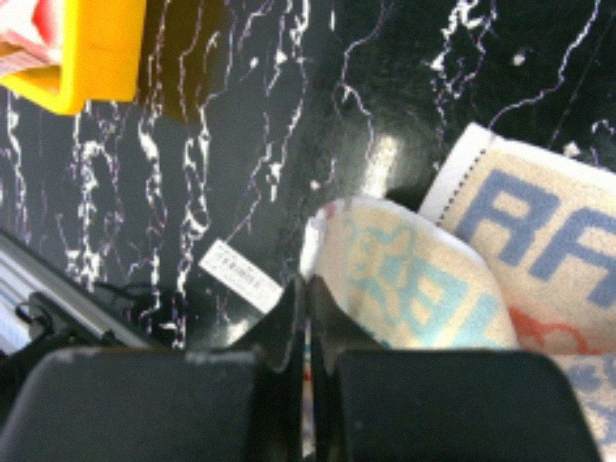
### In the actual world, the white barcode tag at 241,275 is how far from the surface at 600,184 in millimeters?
224 mm.

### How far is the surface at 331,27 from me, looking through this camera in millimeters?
216 mm.

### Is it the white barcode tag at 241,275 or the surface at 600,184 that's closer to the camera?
The surface at 600,184.

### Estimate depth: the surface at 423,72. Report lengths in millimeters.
197 mm.

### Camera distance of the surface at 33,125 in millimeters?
389 mm.

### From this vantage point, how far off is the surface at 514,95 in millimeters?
179 mm.

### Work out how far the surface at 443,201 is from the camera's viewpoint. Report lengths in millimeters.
197 mm.

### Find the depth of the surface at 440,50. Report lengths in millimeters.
191 mm.

